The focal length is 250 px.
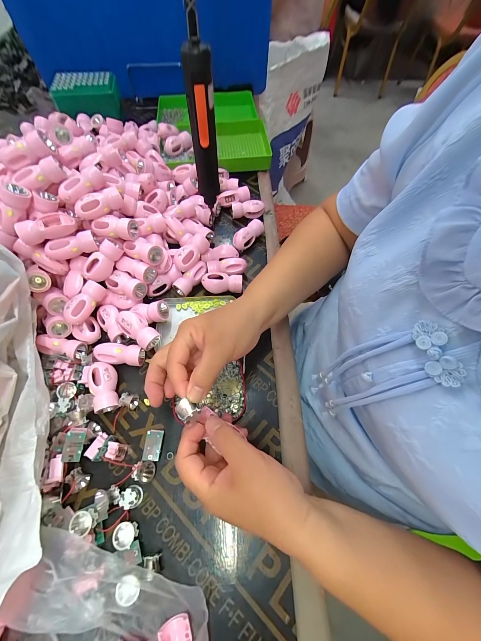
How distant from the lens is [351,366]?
0.802 feet

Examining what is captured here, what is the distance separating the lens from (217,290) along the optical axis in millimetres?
412

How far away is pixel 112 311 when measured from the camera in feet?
1.245

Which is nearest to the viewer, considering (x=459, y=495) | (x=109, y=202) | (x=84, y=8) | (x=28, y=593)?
(x=459, y=495)

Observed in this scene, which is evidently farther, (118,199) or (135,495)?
(118,199)

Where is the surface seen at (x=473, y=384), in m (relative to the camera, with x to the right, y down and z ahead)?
(0.163, 0.045, 0.175)

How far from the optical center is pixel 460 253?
0.174 meters

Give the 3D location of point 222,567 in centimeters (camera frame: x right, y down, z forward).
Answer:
(-2.0, 26.8, 27.2)

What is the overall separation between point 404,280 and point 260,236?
32.3 centimetres

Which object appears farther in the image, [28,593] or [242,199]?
[242,199]

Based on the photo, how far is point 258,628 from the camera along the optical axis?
25.1cm

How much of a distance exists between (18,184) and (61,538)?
421mm

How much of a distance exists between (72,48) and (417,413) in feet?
3.272

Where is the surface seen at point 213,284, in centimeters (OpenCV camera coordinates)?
(-4.4, -5.8, 40.8)

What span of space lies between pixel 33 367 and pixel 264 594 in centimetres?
37.0

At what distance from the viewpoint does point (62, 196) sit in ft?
1.136

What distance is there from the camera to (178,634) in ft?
0.809

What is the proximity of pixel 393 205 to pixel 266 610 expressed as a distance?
41.5cm

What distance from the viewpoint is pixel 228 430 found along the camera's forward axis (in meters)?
0.241

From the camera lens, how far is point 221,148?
26.74 inches

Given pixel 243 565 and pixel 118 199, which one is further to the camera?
pixel 118 199

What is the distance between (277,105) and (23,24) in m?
0.670

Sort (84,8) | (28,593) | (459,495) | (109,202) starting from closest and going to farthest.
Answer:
(459,495) → (28,593) → (109,202) → (84,8)
